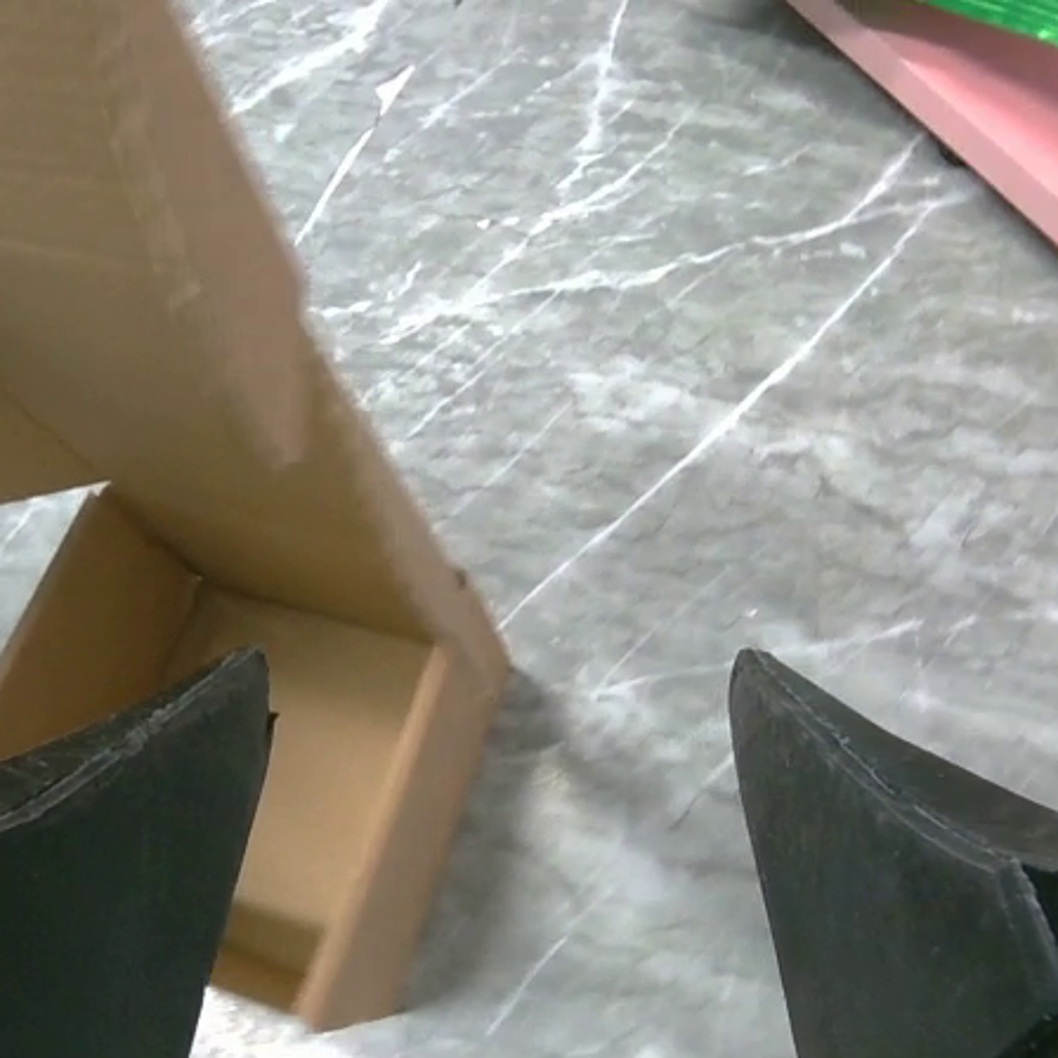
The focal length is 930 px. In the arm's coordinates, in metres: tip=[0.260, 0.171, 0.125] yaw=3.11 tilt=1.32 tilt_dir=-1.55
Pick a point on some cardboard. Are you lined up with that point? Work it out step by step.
Cardboard: at (17, 218)
Going straight down, the gripper lands at: (595, 805)
Gap right in the picture ≈ -0.062 m
Gap up in the picture ≈ 0.055 m
Picture right, in the arm's axes = (cos(yaw), sin(yaw)) = (cos(3.11), sin(3.11)) = (-1.000, 0.032)
Picture up, in the arm's axes = (-sin(yaw), cos(yaw)) = (-0.032, -1.000)
Move = gap right · picture right + gap up · picture up = -0.062 · (-1.000, 0.032) + 0.055 · (-0.032, -1.000) = (0.060, -0.057) m
Goal = tip + move = (0.260, 0.171) + (0.060, -0.057) = (0.320, 0.114) m
Distance to move = √(0.060² + (-0.057)²) = 0.083 m
Lined up (within 0.02 m)? 0.083 ≥ 0.02, so no
